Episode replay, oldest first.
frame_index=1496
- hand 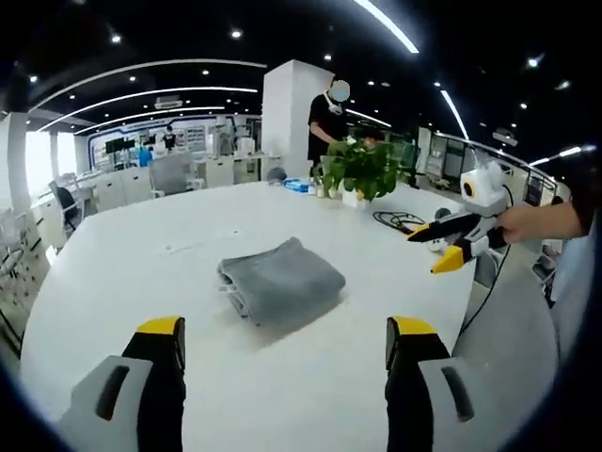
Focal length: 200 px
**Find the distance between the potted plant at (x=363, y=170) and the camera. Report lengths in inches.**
Roughly 28.3 inches.

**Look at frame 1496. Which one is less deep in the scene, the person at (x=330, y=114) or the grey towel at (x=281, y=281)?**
The grey towel.

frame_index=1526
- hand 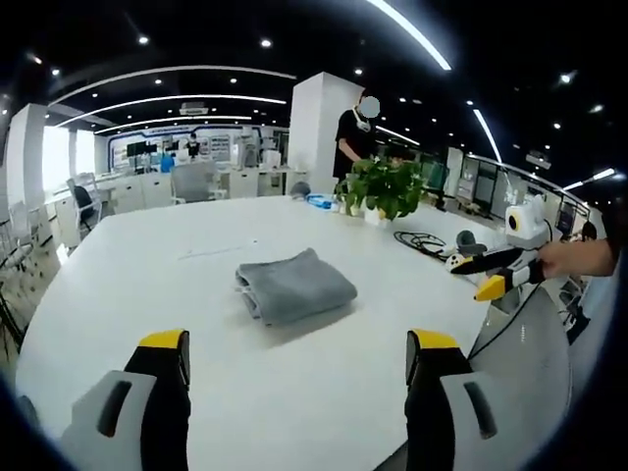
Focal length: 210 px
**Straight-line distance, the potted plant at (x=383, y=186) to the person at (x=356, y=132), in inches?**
Roughly 45.4 inches.

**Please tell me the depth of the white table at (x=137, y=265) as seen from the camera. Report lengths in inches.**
Roughly 15.9 inches.

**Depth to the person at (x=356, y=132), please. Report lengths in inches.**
Roughly 64.2 inches.

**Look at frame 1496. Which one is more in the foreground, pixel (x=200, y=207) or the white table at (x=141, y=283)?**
The white table at (x=141, y=283).

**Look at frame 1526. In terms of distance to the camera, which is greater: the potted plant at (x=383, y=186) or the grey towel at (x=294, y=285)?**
The potted plant.

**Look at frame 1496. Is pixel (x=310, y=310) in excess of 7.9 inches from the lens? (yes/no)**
Yes.

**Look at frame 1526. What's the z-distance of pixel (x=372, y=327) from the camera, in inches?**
Roughly 13.0 inches.

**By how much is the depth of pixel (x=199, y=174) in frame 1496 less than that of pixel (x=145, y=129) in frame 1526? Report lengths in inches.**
74.6 inches.

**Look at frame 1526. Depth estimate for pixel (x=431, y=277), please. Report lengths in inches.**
Roughly 19.7 inches.

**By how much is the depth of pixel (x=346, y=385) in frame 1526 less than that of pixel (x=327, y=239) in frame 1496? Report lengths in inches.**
13.2 inches.

